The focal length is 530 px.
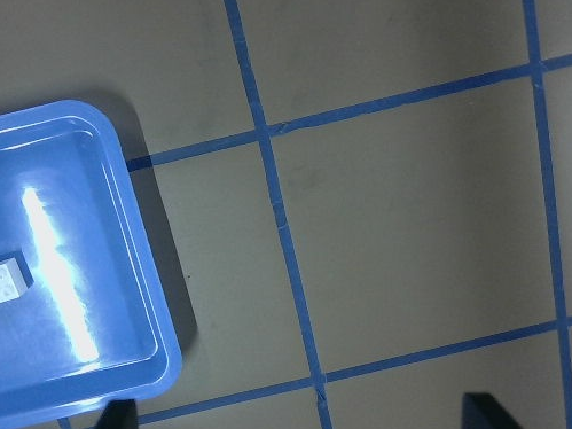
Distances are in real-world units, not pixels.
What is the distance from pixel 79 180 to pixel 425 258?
0.315m

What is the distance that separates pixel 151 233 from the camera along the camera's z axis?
467mm

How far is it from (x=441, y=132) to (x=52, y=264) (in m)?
0.361

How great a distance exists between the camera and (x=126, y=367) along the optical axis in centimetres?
48.8

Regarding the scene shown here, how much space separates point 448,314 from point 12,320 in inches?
15.89

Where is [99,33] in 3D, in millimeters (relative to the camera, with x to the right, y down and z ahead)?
(-152, -147, 426)

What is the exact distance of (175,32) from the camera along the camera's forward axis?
431 mm

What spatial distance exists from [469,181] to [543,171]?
6.7 centimetres

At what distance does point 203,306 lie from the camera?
0.486m

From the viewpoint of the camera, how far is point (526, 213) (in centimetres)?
49.2

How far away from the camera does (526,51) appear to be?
0.459 metres

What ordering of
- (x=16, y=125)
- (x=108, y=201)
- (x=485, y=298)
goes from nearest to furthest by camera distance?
(x=16, y=125), (x=108, y=201), (x=485, y=298)

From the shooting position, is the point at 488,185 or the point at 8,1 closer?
the point at 8,1

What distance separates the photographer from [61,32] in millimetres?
423

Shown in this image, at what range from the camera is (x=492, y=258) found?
500 mm

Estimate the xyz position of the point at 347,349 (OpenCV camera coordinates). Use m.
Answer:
(0.058, 0.128, 0.508)

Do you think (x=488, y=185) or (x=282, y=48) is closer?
(x=282, y=48)

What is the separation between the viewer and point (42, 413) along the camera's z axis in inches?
18.37

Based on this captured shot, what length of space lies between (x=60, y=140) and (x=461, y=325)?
1.310 feet

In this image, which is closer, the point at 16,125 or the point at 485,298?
the point at 16,125

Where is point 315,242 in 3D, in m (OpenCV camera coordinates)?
(0.027, 0.025, 0.482)

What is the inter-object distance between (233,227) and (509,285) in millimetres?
262

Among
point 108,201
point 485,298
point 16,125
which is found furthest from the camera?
point 485,298
